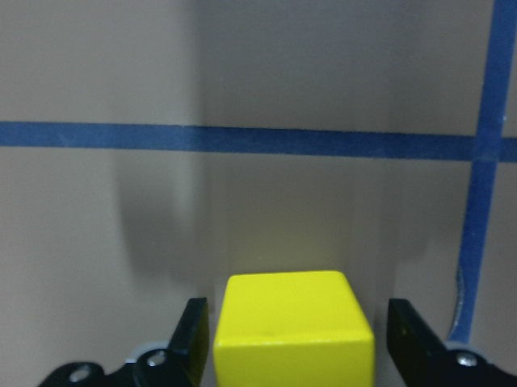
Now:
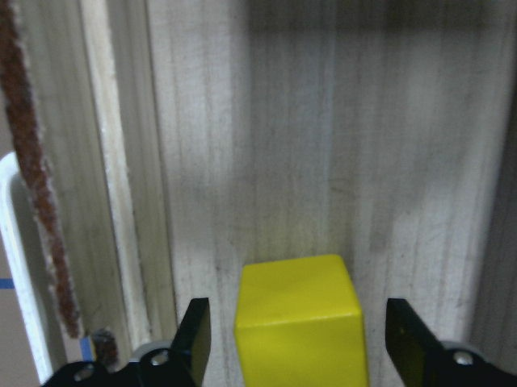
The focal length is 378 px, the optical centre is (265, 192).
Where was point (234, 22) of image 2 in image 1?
out of view
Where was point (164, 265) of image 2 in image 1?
out of view
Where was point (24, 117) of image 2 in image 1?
moved
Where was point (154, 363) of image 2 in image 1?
on the gripper
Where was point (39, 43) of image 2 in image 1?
out of view
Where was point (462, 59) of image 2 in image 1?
out of view
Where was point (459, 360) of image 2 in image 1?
on the gripper
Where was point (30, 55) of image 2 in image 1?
out of view
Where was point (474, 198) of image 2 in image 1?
out of view
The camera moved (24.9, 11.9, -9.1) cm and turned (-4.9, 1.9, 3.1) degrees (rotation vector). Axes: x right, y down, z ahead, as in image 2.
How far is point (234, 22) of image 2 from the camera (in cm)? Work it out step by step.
Match in image 1: out of view, so can't triangulate
Depth by eye ≈ 15.1 cm
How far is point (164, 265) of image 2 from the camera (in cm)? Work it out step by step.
Match in image 1: out of view, so can't triangulate
Depth by eye ≈ 17.2 cm
